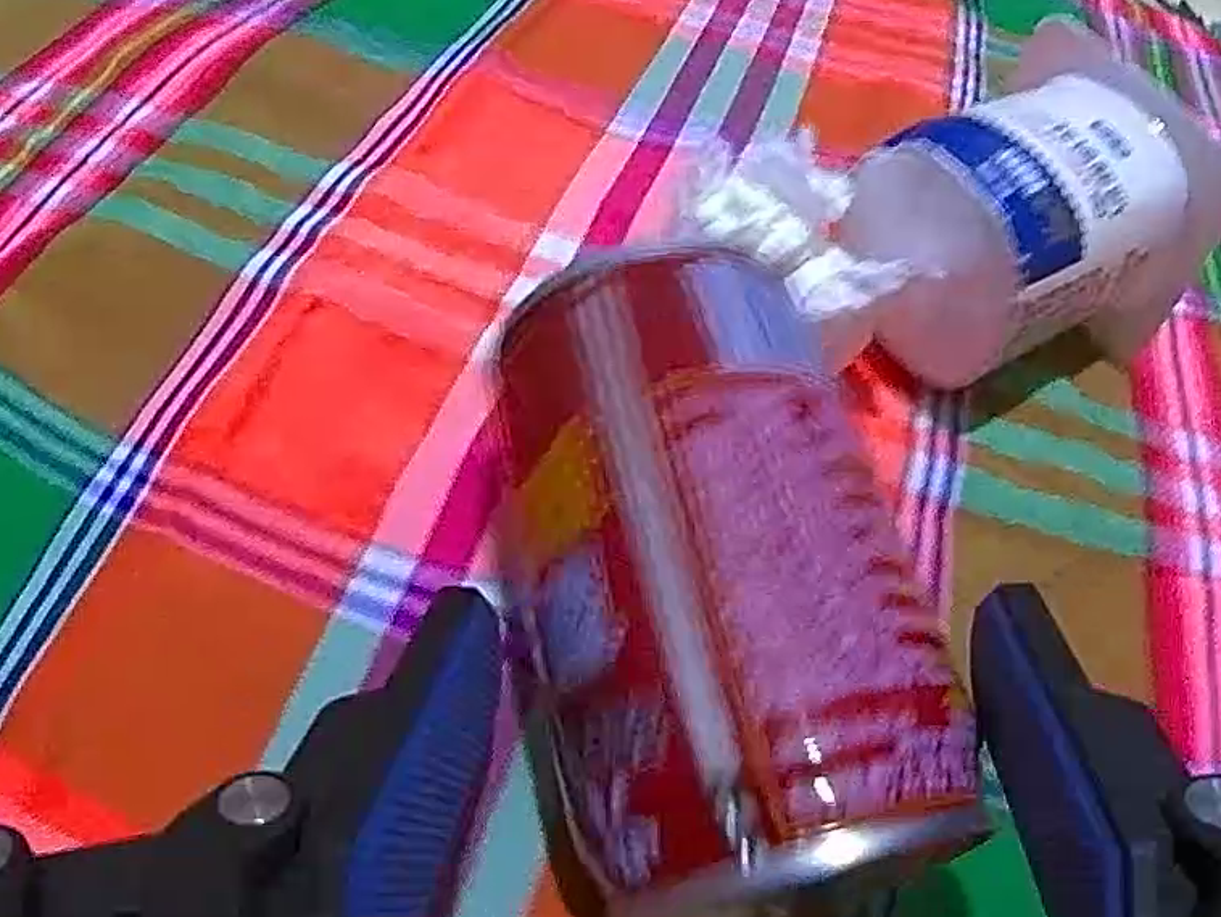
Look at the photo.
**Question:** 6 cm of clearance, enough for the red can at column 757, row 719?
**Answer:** yes

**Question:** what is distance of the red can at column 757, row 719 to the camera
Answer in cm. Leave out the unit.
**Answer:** 9.8

